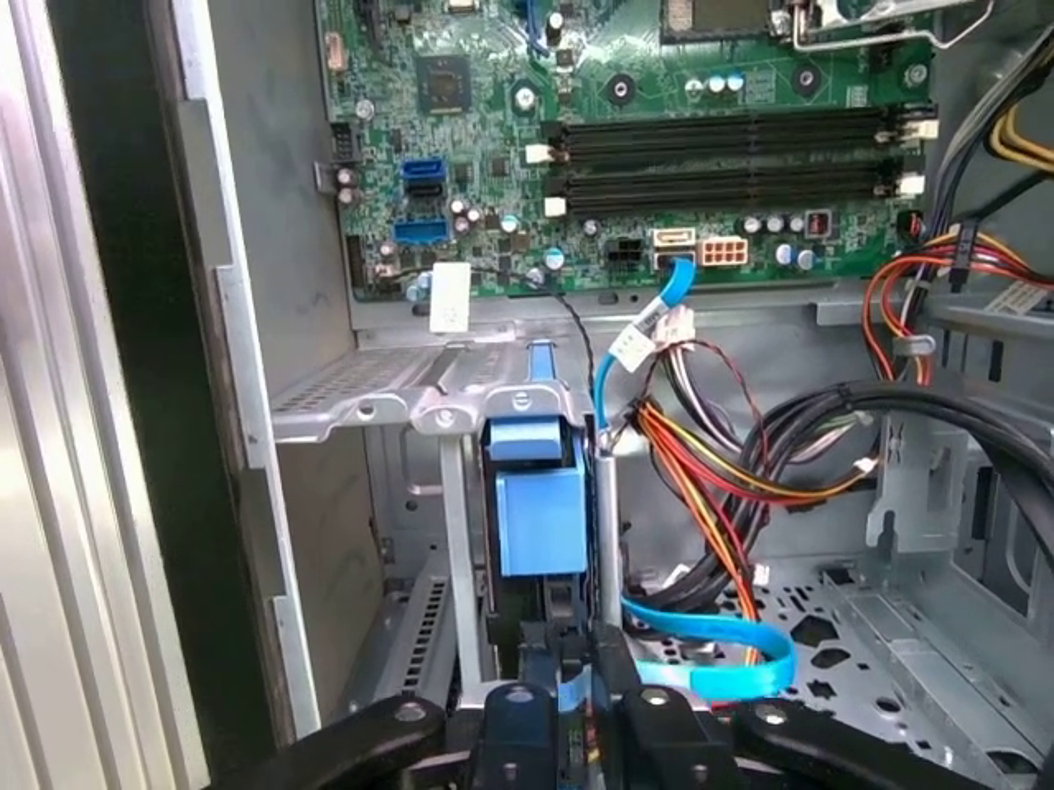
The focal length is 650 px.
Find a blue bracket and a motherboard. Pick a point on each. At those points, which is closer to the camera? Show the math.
Blue bracket: at (539, 486), depth: about 15.6 cm
Motherboard: at (568, 147), depth: about 26.1 cm
Compare the depths: 15.6 < 26.1
Closer to the camera: blue bracket
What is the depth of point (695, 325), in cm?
29.4
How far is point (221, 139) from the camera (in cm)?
12.9
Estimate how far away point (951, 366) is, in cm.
25.7
